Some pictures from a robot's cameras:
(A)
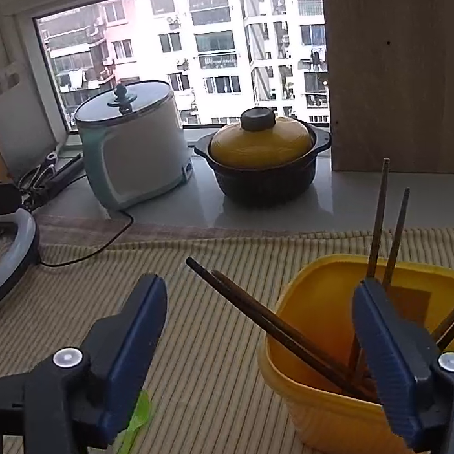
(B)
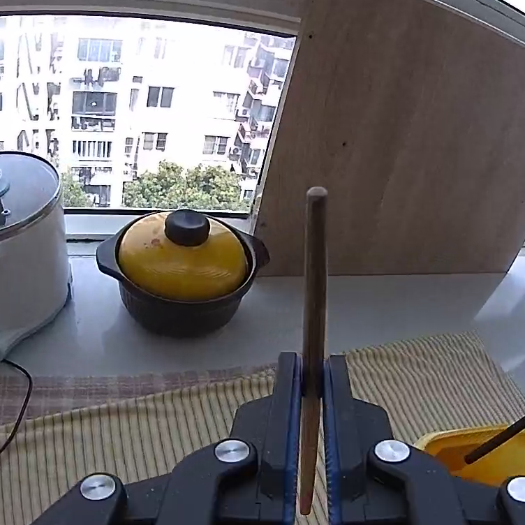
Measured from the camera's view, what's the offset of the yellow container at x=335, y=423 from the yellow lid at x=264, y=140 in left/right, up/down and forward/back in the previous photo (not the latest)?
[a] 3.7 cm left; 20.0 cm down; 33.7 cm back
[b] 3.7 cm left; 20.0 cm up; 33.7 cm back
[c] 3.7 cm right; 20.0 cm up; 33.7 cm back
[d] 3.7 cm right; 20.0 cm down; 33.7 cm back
d
